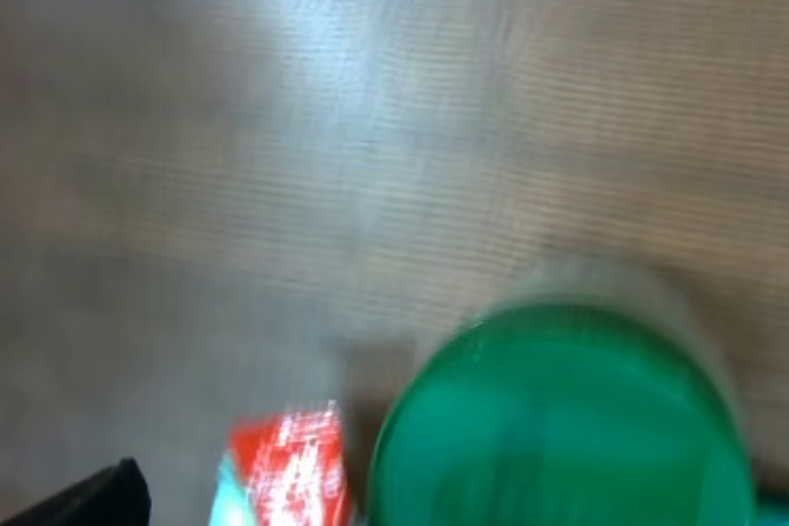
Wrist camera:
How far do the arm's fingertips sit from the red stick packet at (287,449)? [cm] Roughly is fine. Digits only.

11

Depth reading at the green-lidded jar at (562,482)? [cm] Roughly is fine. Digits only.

11

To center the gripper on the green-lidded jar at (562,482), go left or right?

right

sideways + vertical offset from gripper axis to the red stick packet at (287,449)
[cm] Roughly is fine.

left: 5, down: 6

